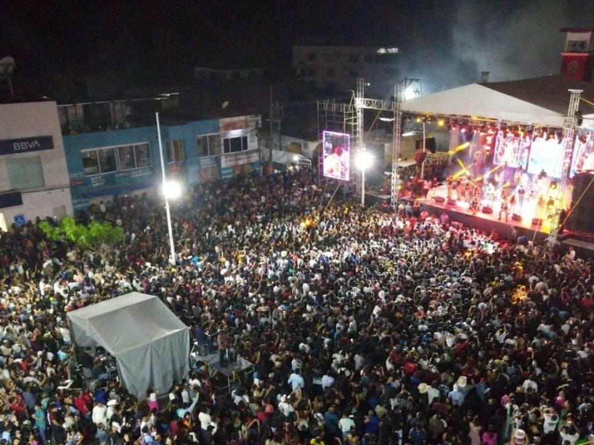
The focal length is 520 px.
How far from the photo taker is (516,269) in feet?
44.9

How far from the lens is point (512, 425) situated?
8005 mm

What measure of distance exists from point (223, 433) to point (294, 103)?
28.2 metres

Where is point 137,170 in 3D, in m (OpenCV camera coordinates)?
(-7.07, -2.33, 23.61)

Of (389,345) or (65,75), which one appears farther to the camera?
(65,75)

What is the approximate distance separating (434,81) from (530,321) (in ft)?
142

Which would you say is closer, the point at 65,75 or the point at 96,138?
the point at 96,138

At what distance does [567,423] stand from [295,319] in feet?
17.8

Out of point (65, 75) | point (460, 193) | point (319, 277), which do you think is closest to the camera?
point (319, 277)

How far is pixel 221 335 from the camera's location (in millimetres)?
10852

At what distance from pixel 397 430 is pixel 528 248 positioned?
10.2 m

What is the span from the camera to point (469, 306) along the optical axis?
11.9 meters

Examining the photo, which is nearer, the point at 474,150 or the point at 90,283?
the point at 90,283

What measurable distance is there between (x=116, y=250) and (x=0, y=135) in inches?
259

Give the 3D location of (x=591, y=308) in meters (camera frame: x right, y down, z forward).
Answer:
(6.62, 1.94, 11.43)

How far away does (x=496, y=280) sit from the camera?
43.4 ft

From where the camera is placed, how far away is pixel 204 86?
40350 mm

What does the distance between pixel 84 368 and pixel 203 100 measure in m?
29.4

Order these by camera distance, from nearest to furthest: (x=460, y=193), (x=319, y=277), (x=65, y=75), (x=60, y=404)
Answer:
1. (x=60, y=404)
2. (x=319, y=277)
3. (x=460, y=193)
4. (x=65, y=75)

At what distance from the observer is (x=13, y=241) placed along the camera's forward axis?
1645 cm

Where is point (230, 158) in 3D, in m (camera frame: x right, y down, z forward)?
(-3.34, -3.23, 26.52)

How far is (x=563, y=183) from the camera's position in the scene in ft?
55.0

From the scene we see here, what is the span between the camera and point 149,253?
637 inches
